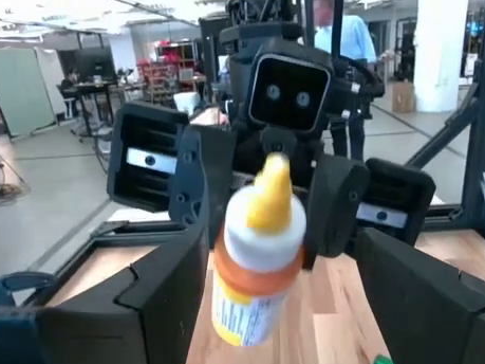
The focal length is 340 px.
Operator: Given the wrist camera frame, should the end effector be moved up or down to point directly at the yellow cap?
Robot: up
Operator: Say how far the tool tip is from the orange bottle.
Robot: 1.1 cm
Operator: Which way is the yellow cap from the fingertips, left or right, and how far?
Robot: 0.7 cm to the left
